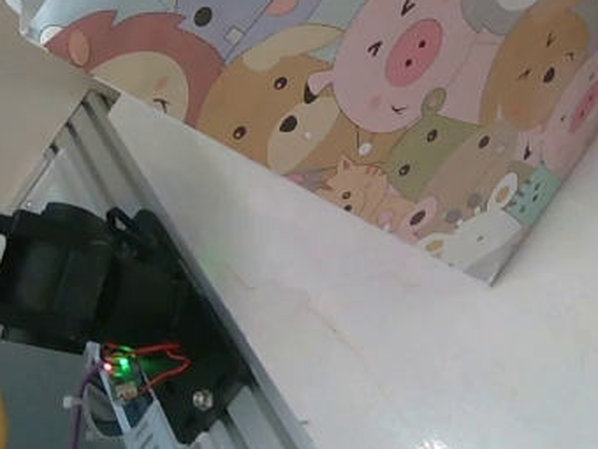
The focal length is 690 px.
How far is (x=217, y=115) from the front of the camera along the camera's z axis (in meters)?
0.219

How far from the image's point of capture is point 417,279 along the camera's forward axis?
0.398m

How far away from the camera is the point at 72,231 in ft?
1.413

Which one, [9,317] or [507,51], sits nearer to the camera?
[507,51]

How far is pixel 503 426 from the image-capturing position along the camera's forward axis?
1.119 feet

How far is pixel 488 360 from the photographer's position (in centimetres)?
35.6

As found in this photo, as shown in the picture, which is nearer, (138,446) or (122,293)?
(122,293)

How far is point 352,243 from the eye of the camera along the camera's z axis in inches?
17.27

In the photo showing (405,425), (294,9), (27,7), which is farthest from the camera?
(405,425)

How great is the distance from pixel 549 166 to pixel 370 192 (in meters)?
0.109

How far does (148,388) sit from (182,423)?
0.166 ft

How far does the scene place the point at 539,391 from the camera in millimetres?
335

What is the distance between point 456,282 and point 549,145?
0.329 feet

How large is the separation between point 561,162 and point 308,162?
0.504ft

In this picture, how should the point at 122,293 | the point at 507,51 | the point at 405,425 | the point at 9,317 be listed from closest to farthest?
1. the point at 507,51
2. the point at 405,425
3. the point at 9,317
4. the point at 122,293

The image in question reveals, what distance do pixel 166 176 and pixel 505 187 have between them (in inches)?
13.91

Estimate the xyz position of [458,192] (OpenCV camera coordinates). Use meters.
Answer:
(0.069, -0.014, 0.298)

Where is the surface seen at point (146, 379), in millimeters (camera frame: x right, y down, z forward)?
(-110, 112, 521)

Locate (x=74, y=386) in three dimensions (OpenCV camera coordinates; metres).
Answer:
(-0.182, 0.130, 0.585)

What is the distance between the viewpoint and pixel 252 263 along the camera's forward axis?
0.495m

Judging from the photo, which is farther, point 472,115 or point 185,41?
point 472,115

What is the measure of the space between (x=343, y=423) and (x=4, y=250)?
0.220 meters

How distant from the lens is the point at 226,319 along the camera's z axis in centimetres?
49.5
